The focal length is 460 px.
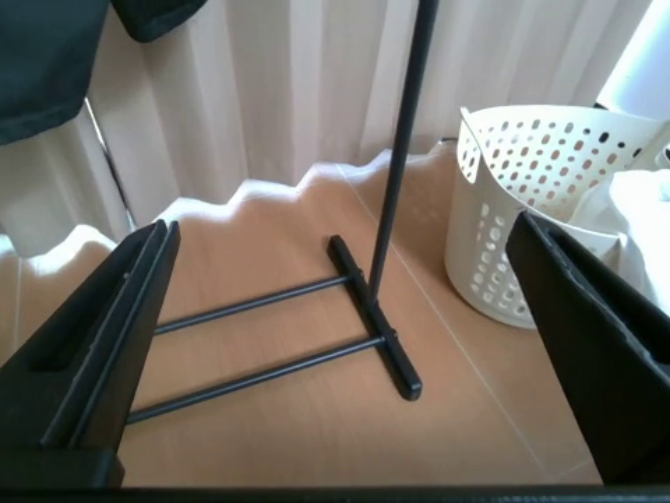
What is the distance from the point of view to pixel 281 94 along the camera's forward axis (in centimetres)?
98.4

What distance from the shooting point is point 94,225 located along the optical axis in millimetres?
979

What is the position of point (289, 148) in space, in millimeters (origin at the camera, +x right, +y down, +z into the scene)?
(-110, -245, 1088)

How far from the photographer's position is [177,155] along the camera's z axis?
39.17 inches

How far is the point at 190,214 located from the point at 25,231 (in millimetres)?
356

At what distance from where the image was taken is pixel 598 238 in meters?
0.695

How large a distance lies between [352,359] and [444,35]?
0.760 m

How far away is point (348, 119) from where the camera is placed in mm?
1136

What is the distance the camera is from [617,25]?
1.231 meters

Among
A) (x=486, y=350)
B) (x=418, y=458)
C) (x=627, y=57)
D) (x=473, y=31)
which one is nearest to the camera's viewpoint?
(x=418, y=458)

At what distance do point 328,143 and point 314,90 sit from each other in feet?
0.544

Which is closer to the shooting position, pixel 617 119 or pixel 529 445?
pixel 529 445

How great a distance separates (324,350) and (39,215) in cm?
65.4

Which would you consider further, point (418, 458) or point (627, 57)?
point (627, 57)

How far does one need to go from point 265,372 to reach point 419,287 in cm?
38.6

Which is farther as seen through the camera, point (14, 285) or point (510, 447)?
point (14, 285)

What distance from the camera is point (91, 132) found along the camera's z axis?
804 millimetres

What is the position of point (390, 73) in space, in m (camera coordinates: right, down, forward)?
(0.128, -0.421, 1.089)

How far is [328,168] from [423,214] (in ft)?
0.935

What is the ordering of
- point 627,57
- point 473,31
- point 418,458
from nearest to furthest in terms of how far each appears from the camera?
1. point 418,458
2. point 473,31
3. point 627,57

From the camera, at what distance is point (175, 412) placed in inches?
31.25

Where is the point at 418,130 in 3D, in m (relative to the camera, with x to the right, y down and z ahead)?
(0.223, -0.329, 1.258)

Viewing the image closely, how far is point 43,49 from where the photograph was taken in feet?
1.150
